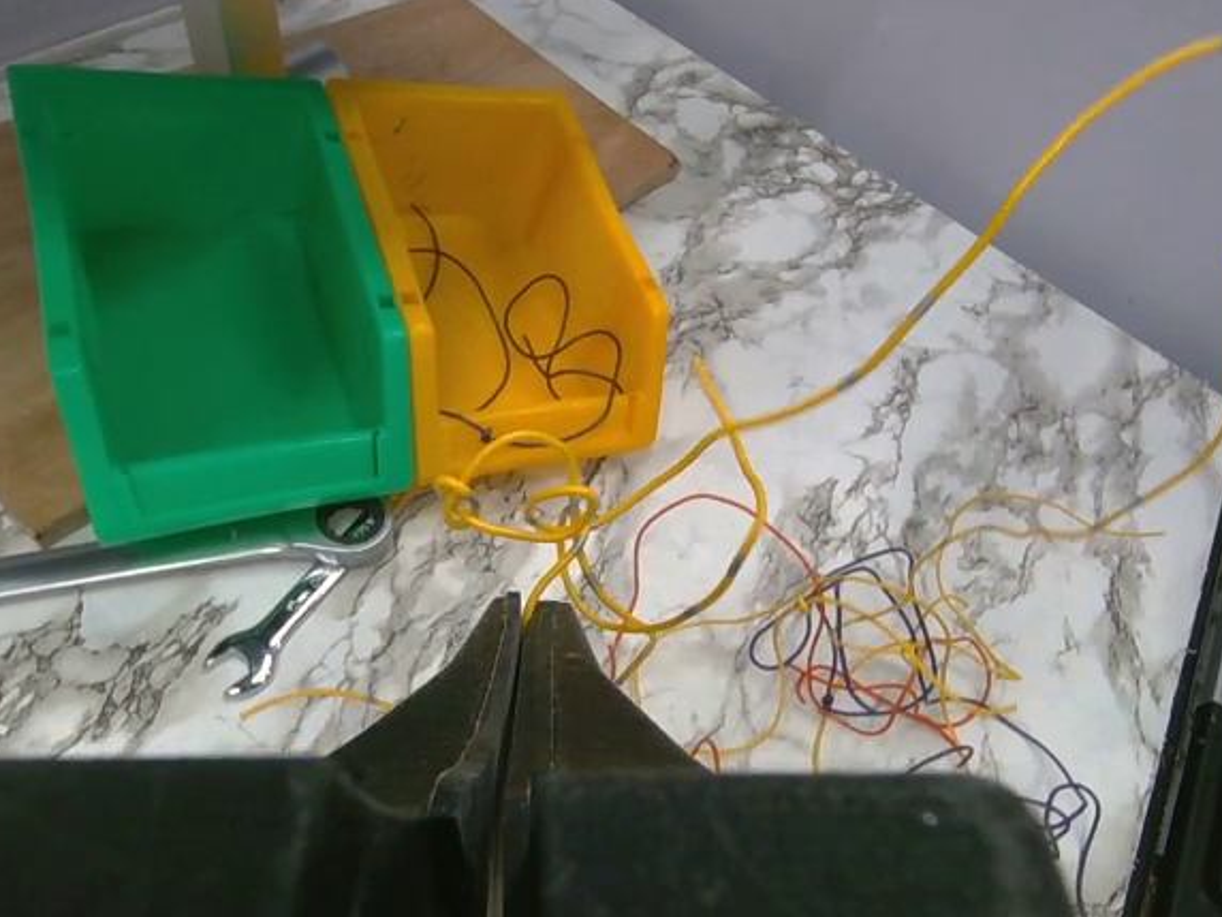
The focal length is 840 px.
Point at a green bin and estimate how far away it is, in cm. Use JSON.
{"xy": [225, 325], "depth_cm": 38.3}
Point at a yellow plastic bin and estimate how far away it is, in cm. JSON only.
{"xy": [528, 289], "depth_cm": 44.2}
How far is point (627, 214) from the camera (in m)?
0.529
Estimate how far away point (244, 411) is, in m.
0.367
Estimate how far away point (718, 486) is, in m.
0.432
